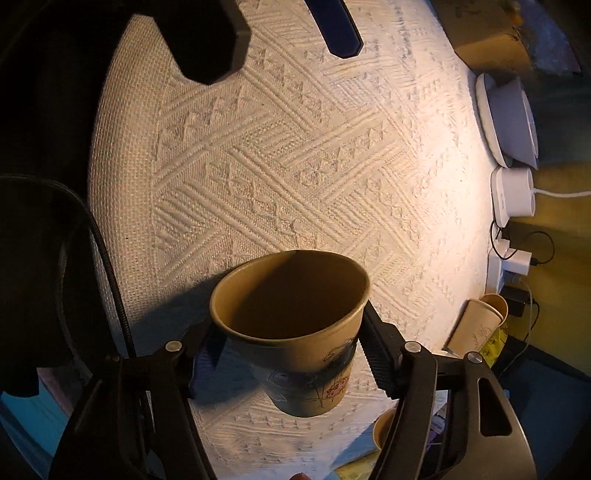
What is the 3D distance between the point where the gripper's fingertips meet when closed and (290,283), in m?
0.013

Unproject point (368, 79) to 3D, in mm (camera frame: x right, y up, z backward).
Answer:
(62, 129, -140)

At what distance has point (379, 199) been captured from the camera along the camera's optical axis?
0.525 feet

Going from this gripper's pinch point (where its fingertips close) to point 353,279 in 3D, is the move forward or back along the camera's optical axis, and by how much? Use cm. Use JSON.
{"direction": "back", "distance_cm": 2.1}

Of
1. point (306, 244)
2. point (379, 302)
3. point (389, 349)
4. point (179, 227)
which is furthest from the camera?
point (379, 302)

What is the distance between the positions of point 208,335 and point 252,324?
0.129 ft

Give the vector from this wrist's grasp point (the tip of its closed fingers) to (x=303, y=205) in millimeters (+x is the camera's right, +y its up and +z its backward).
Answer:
(6, 59, -7)

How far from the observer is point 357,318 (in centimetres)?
7.7

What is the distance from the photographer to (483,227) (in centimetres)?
26.0

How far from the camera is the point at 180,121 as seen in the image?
0.100m

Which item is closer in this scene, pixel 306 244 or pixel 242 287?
pixel 242 287

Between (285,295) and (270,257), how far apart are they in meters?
0.025

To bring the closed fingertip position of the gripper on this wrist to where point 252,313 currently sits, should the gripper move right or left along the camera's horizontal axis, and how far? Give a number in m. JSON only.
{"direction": "left", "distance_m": 0.023}

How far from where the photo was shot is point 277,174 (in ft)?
0.417

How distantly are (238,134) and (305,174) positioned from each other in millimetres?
47

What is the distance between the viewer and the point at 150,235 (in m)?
0.104

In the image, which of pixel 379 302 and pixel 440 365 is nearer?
pixel 440 365

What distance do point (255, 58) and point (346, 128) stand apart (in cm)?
7.8

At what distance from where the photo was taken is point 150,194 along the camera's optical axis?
0.101 m

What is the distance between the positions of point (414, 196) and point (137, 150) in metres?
0.206

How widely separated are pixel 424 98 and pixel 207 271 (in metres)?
0.249

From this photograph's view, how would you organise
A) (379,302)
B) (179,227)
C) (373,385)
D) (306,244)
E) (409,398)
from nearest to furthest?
1. (409,398)
2. (179,227)
3. (306,244)
4. (379,302)
5. (373,385)

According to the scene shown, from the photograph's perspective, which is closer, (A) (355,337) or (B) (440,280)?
(A) (355,337)

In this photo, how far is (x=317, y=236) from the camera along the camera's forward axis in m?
0.144

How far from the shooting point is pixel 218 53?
29mm

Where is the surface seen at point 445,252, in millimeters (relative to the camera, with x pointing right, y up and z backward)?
(171, -11, -212)

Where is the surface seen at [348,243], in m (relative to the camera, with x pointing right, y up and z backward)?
(0.039, -0.001, -0.154)
